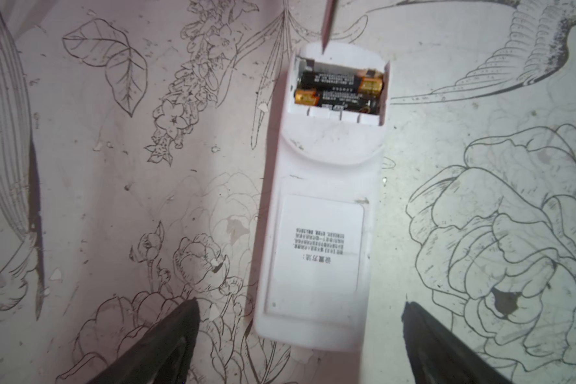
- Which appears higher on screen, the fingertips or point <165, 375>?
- the fingertips
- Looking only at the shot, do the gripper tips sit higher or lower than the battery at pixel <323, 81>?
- lower
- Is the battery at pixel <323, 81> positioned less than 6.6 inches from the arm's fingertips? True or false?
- true
